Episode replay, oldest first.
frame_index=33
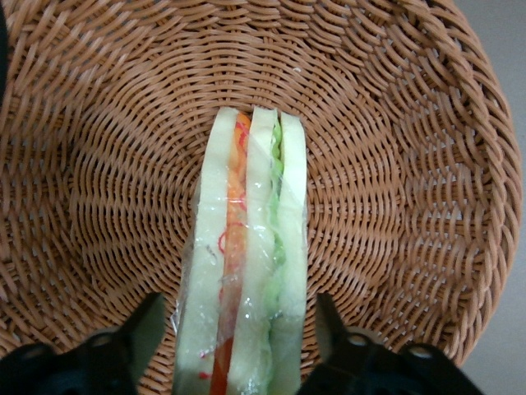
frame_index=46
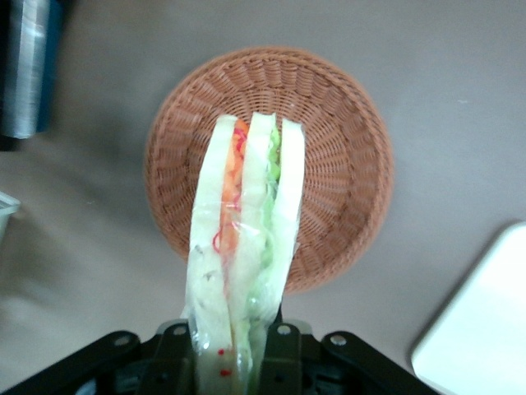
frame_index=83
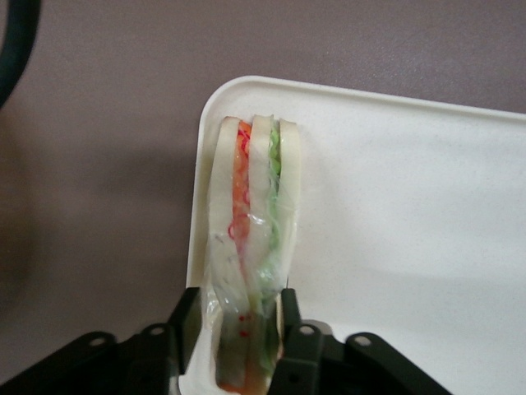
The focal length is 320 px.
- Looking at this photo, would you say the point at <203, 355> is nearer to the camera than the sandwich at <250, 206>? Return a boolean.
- false
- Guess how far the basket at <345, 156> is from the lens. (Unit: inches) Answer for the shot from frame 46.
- Roughly 15.9 inches from the viewpoint.
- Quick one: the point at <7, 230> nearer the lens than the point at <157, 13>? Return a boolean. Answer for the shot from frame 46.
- false
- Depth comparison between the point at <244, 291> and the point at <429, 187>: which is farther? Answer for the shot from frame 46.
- The more distant is the point at <429, 187>.
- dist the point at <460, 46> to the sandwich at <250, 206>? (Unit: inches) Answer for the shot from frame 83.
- Roughly 6.2 inches.
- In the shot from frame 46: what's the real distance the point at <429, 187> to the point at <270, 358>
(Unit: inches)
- Close to 15.4 inches.
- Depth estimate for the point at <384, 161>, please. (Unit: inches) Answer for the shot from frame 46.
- Its depth is about 14.2 inches.
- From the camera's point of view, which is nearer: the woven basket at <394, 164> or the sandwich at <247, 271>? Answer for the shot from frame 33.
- The sandwich is nearer.
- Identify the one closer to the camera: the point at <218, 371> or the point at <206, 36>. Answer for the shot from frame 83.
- The point at <218, 371> is nearer the lens.
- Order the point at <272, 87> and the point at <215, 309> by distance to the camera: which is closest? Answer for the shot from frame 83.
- The point at <215, 309> is in front.
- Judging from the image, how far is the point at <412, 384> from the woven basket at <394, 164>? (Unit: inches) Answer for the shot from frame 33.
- About 5.1 inches.
